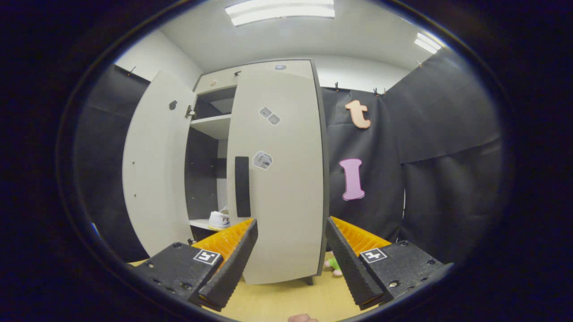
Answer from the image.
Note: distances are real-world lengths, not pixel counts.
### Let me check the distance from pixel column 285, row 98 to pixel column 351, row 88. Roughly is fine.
98 cm

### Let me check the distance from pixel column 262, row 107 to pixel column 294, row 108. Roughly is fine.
9 cm

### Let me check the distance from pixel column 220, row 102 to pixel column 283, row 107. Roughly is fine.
41 cm

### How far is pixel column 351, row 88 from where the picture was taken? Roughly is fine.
100 cm

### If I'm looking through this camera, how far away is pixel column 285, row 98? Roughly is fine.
39 cm

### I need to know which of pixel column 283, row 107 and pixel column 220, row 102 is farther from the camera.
pixel column 220, row 102

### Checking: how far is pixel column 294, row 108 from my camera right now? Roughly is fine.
39 cm

